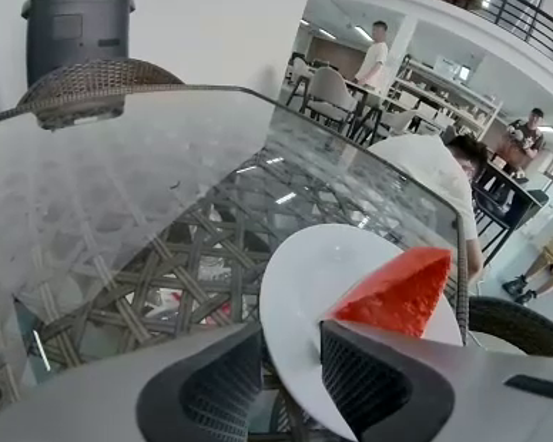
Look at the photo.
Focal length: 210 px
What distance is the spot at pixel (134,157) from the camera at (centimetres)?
Roughly 19.5 cm.
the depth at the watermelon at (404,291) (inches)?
Roughly 4.0 in.
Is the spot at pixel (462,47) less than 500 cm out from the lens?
Yes.
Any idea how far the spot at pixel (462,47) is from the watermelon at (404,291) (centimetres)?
Roughly 465.5 cm.
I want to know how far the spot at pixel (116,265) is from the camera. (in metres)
Roughly 0.114 m.
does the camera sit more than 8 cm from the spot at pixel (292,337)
Yes.
